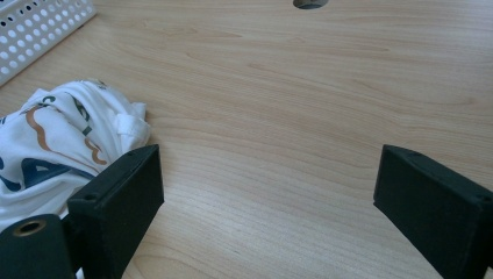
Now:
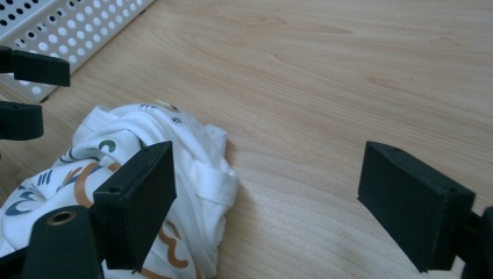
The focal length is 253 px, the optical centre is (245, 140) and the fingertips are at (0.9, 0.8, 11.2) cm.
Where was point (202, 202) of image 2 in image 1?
[120, 136]
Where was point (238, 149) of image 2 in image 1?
[156, 116]
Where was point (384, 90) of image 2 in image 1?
[256, 70]
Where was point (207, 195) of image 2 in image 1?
[123, 131]
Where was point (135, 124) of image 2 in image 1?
[71, 89]
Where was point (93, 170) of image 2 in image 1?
[38, 108]
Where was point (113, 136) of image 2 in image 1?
[54, 95]
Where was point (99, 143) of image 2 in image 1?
[43, 98]
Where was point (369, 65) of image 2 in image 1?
[249, 56]
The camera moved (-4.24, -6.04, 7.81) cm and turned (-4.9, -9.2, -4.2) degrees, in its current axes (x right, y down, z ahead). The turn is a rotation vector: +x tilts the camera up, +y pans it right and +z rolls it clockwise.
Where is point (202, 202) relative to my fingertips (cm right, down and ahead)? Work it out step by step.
Same point in image 1: (120, 136)
Lens distortion: small
With the camera's turn undone = (120, 136) rotated by (4.9, 9.2, 4.2) degrees = (168, 108)
Shift in y = 108 - 202 = -94 px
Pixels from centre = 108 - 140 = -32 px
Depth = (focal length × move down - pixels from centre × move ahead) / shift = (253 × (-6.04) - (-32) × 7.81) / (-94) = (-1528.12 - (-249.92)) / (-94) = -1278.2 / (-94) = 13.6 cm
Right of the camera = (x - centre x) × depth / focal length = (202 - 245) × 13.6 / 253 = -2.3 cm
Down from the camera = (y - centre y) × depth / focal length = (202 - 140) × 13.6 / 253 = 3.3 cm
Offset = (right, down, depth) - fingertips = (-2.3, 3.3, 13.6) - (0.9, 0.8, 11.2) = (-3.2, 2.5, 2.4) cm
Between the fingers? no
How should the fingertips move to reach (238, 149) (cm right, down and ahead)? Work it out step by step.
Same point in image 1: (156, 116)
Lens distortion: small
With the camera's turn undone = (156, 116) rotated by (4.9, 9.2, 4.2) degrees = (201, 91)
Shift in y = 91 - 149 = -58 px
Pixels from centre = 91 - 140 = -49 px
Depth = (focal length × move down - pixels from centre × move ahead) / shift = (253 × (-6.04) - (-49) × 7.81) / (-58) = (-1528.12 - (-382.69)) / (-58) = -1145.43 / (-58) = 19.7 cm
Right of the camera = (x - centre x) × depth / focal length = (238 - 245) × 19.7 / 253 = -0.5 cm
Down from the camera = (y - centre y) × depth / focal length = (149 - 140) × 19.7 / 253 = 0.7 cm
Offset = (right, down, depth) - fingertips = (-0.5, 0.7, 19.7) - (0.9, 0.8, 11.2) = (-1.4, -0.1, 8.5) cm
Between the fingers? no
